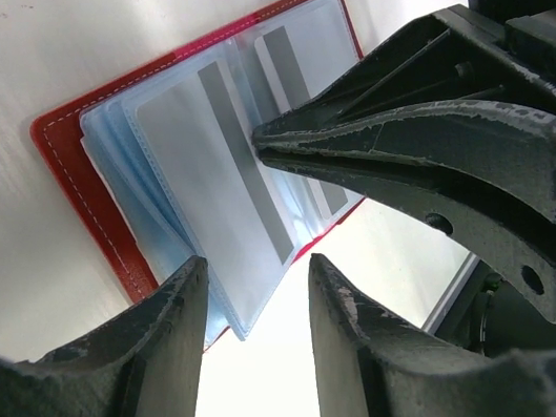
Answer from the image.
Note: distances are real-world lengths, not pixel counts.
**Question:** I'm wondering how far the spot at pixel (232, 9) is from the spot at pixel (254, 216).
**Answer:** Close to 82 mm.

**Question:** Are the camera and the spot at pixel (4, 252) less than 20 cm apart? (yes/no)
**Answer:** Yes.

